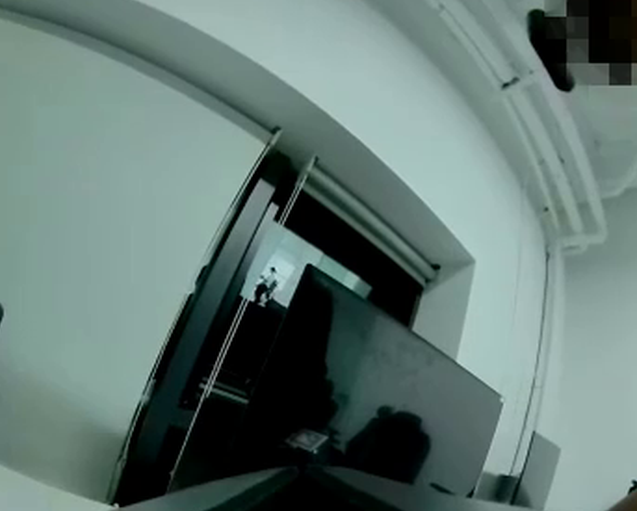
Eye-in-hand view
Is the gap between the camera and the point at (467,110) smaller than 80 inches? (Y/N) Y
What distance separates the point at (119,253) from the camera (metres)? 0.555
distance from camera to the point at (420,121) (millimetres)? 1079
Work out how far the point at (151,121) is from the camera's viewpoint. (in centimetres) 66.7
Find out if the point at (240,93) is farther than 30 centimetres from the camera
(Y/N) Y
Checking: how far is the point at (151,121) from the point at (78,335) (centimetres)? 55.7
